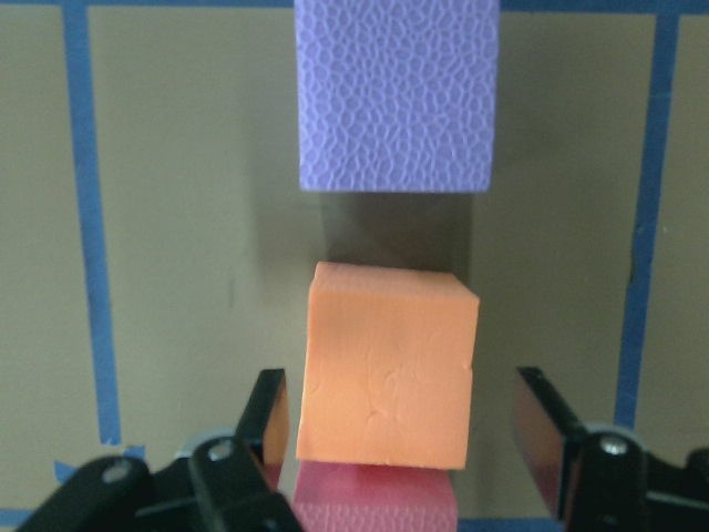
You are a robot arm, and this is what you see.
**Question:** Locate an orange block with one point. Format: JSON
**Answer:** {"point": [387, 367]}

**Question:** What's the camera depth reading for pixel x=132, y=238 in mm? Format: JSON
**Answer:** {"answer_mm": 223}

